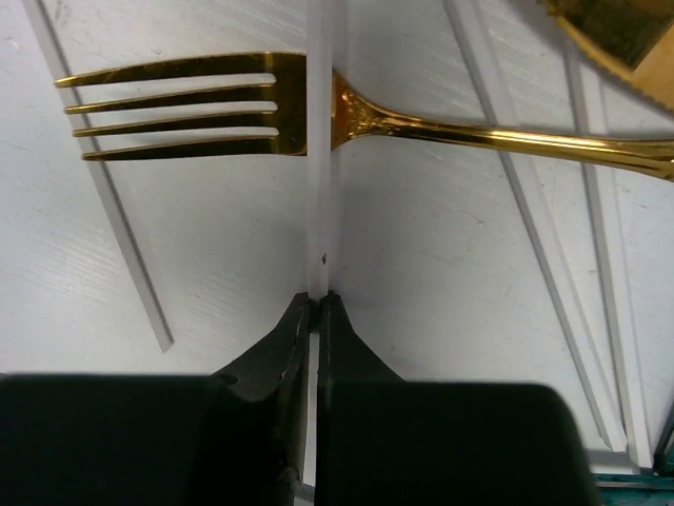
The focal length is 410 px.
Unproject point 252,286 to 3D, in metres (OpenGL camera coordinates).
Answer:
(-0.031, -0.010, -0.151)

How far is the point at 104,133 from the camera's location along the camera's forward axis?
0.12 meters

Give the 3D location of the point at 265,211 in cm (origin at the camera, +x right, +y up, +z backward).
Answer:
(-2.3, 1.5, -13.0)

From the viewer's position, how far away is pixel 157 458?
1.18 inches

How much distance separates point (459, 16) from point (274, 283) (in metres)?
0.10

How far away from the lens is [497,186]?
0.367ft

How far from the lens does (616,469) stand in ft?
0.57

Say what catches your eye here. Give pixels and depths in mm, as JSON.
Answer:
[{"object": "gold fork", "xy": [290, 105], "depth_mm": 108}]

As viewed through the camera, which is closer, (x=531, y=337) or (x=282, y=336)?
(x=282, y=336)

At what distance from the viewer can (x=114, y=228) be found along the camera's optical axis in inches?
5.75

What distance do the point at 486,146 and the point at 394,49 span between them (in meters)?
0.03

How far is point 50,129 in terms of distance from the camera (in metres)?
0.12

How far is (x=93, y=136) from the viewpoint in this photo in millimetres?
125

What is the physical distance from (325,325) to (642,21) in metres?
0.10

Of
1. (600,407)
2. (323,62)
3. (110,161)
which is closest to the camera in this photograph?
(323,62)

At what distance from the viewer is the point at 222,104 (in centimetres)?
11.2

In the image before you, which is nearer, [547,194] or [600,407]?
[547,194]

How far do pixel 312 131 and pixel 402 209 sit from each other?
34 mm
